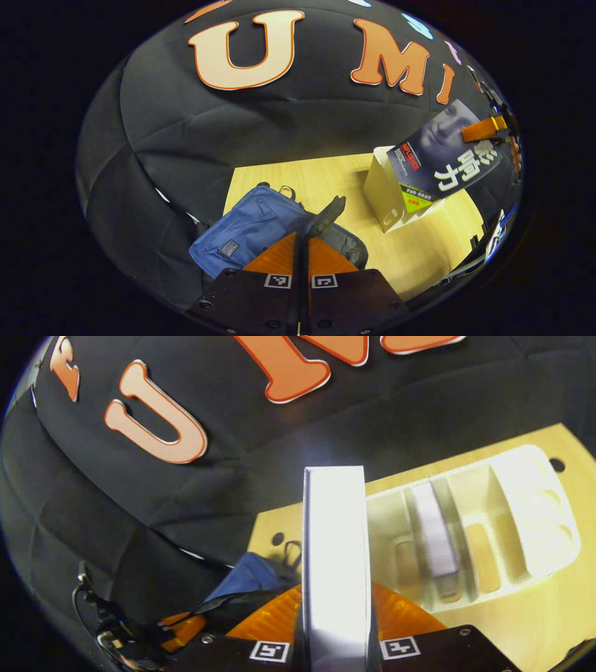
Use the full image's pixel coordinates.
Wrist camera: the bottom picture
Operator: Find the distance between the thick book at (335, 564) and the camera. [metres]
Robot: 0.103 m.
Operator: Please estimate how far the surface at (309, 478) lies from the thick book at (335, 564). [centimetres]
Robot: 5.0 cm.
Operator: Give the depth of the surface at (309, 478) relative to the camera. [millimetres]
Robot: 115 mm.
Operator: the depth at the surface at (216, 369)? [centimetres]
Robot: 33.2 cm.
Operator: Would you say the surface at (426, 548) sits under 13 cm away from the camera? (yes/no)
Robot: No.
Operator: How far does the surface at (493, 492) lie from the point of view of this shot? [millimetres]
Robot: 317 mm.
